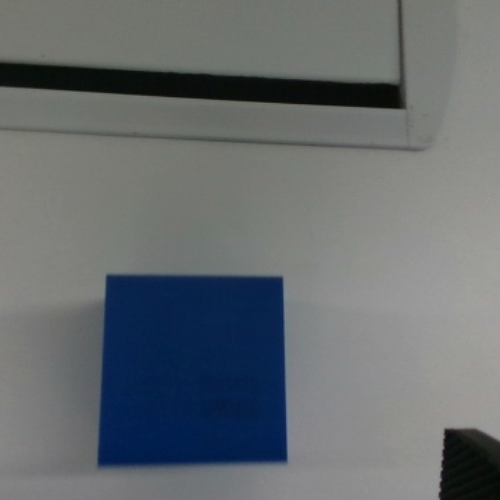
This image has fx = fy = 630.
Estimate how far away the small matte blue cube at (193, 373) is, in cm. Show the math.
True size ≈ 5.3 cm
Endpoints: (193, 277), (193, 463)
Apparent size = 463 − 277 = 186 px
Depth = focal length × true size ÷ apparent size = 630 × 5.3 ÷ 186 = 18.0 cm
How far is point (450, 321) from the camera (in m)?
0.24
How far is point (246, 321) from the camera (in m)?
0.18
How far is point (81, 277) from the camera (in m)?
0.23
